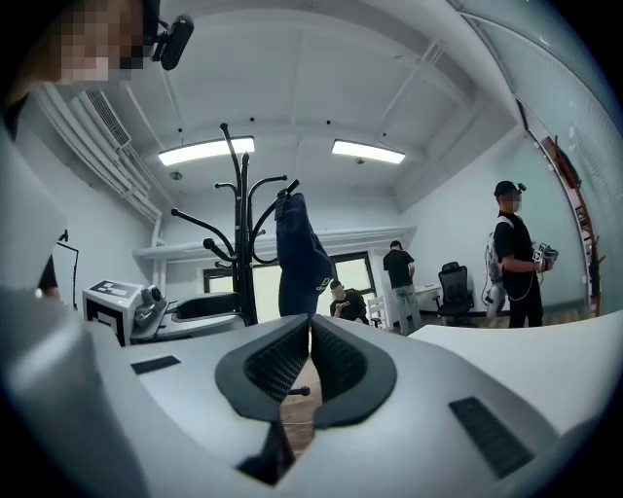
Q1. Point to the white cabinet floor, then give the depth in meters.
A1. I can't see the white cabinet floor here.

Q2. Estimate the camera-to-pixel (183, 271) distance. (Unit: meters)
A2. 2.35 m

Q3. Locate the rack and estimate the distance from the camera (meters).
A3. (240, 232), 0.35 m

